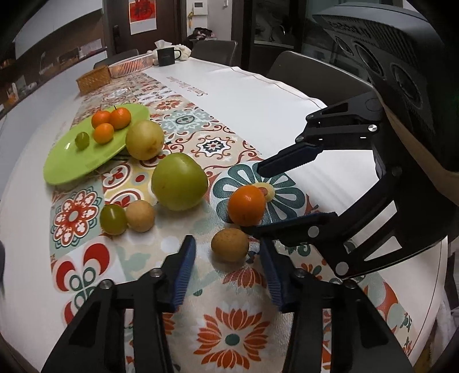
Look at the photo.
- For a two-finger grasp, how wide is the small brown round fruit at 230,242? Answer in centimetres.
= 2.7
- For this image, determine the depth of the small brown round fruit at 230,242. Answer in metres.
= 0.120
